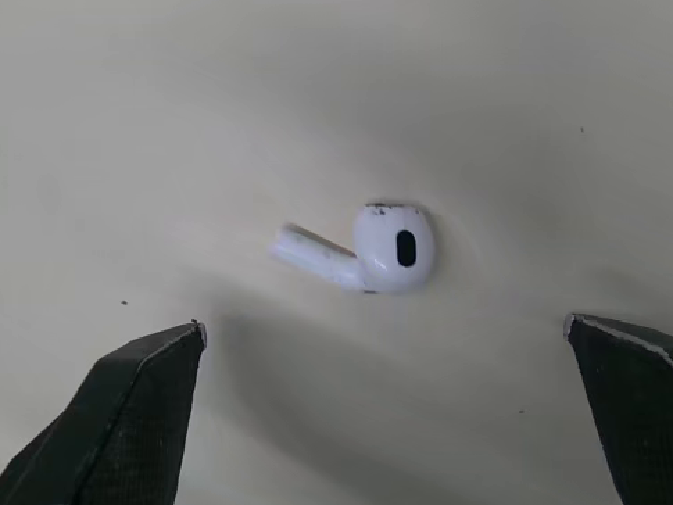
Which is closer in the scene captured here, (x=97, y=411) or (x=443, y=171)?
(x=97, y=411)

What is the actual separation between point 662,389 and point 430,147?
0.06 meters

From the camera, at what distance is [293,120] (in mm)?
104

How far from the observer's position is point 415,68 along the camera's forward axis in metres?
0.10

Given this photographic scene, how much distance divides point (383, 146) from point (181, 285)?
4.9 cm

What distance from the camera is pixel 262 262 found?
108 millimetres

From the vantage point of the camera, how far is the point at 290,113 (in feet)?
0.34

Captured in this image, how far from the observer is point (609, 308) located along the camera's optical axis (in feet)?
0.33

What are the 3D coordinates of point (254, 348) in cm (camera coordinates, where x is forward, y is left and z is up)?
(11.0, 1.7, -2.0)

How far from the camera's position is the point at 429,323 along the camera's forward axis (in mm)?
106

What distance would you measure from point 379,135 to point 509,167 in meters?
0.03

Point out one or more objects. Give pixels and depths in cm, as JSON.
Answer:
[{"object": "loose white earbud", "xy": [368, 250], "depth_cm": 10.0}]

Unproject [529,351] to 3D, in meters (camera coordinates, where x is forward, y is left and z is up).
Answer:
(0.104, -0.037, -0.019)

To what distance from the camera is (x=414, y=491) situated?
109mm

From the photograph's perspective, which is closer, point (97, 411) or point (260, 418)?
point (97, 411)

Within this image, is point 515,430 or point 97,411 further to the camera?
point 515,430

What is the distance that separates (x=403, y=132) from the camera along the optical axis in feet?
0.33
